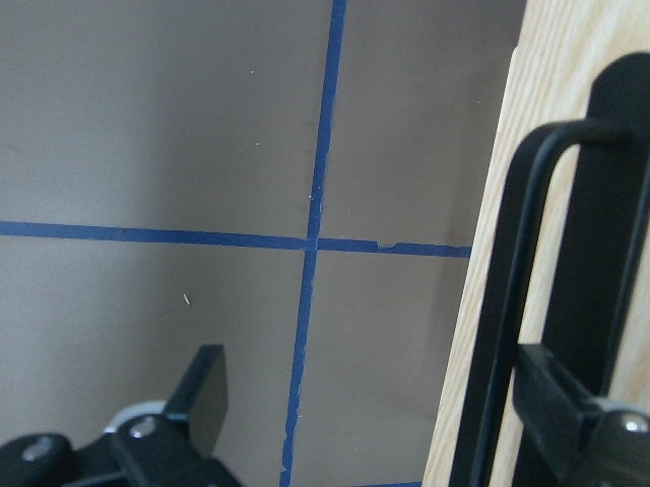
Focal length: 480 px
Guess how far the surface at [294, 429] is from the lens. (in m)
About 0.415 metres
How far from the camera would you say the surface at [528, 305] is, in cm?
About 19.5 centimetres
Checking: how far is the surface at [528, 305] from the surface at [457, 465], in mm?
About 73 millimetres
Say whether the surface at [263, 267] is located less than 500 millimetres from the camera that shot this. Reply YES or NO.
YES
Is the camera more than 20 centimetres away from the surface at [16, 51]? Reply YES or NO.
YES
